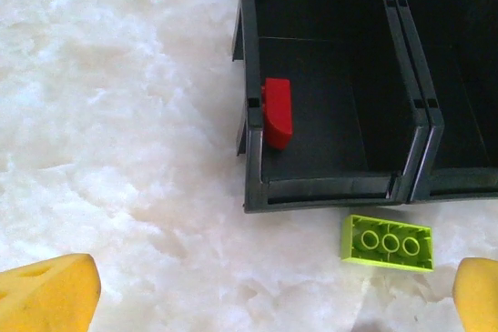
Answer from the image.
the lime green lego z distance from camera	10 inches.
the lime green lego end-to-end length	3 inches.
